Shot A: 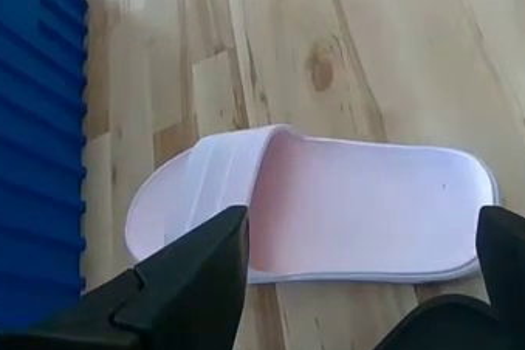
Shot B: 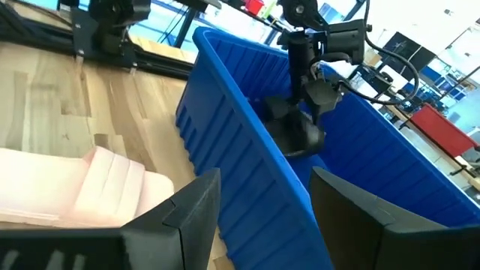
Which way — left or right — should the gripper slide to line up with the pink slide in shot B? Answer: left
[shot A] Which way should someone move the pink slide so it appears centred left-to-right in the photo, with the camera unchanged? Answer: left
